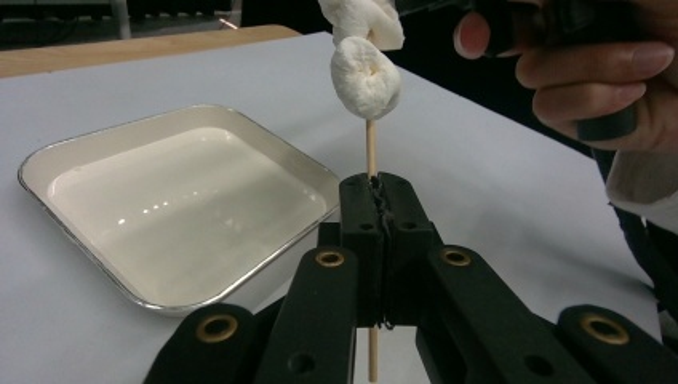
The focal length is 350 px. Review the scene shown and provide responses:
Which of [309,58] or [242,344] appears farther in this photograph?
[309,58]

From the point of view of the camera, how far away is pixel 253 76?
15.30 inches

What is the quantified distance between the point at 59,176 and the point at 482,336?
0.254 metres

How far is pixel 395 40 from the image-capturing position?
0.403 ft

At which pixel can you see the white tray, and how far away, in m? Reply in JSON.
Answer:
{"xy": [72, 160], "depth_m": 0.218}

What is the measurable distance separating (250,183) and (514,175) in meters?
0.272

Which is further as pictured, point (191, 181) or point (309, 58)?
point (309, 58)

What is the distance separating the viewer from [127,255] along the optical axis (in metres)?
0.186

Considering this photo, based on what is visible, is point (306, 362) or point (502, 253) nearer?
point (306, 362)

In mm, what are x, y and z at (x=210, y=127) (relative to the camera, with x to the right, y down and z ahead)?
(-107, -55, 289)

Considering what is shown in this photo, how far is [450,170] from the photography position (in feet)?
1.113

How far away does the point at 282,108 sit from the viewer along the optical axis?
13.81 inches

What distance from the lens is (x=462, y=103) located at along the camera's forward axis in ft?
1.588

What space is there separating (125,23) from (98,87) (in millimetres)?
1502

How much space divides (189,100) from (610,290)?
1.260ft

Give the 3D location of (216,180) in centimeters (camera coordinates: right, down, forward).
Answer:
(-8.7, -0.9, 24.6)

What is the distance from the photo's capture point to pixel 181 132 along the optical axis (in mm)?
275

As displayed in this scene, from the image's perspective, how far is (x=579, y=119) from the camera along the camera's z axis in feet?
0.548
